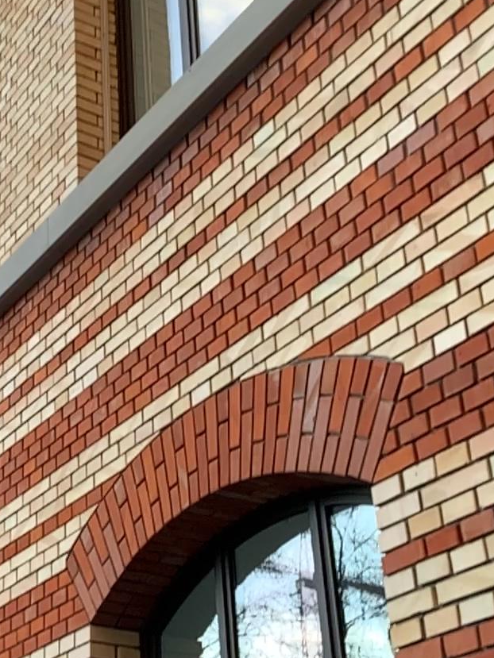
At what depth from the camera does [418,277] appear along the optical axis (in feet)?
12.7

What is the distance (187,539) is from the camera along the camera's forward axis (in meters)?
4.71

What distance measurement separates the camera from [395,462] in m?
3.78

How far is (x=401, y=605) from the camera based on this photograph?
3633 millimetres

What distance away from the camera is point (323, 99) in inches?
176

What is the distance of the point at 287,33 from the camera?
4725mm

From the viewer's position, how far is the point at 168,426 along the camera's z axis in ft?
16.0

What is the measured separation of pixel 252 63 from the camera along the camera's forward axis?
489 cm

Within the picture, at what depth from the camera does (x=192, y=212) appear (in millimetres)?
4990
